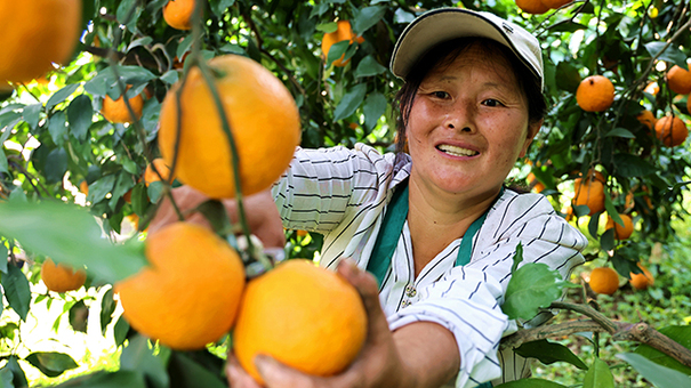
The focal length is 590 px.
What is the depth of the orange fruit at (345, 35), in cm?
160.5
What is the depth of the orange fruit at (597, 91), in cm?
171.8
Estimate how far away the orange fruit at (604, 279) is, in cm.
232.6
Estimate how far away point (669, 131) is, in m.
2.17
